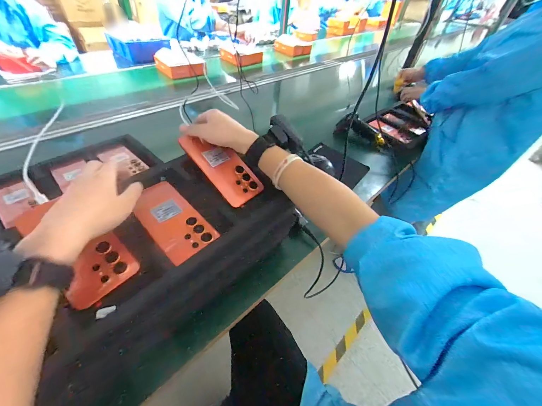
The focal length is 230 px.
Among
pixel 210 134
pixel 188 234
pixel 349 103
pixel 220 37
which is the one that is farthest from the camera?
pixel 220 37

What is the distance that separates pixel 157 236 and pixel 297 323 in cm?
99.0

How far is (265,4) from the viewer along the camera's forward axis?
6.384 feet

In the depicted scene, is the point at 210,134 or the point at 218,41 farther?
the point at 218,41

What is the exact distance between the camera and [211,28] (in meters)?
1.435

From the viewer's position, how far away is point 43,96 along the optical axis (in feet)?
3.747

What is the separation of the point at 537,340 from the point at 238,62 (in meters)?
1.603

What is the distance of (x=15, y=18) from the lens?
1.051 m

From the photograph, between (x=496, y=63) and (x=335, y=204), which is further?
(x=496, y=63)

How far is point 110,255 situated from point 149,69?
123.6 cm

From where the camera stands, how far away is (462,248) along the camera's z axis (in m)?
0.255

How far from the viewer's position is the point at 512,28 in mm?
596

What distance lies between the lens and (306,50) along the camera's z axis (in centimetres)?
156.3

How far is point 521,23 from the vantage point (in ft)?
1.869

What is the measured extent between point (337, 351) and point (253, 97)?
180.4 centimetres

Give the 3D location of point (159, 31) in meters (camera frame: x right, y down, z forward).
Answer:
(-0.745, -1.139, 1.541)

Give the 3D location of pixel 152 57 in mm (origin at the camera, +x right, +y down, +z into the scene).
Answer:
(-599, -734, 1166)

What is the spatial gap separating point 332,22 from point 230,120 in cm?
221.9

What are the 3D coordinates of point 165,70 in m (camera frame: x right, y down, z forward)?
(-0.517, -0.652, 1.138)

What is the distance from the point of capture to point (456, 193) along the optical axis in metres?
0.915

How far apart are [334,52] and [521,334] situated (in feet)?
7.510

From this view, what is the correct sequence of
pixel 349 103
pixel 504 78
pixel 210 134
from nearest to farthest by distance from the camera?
pixel 210 134
pixel 504 78
pixel 349 103
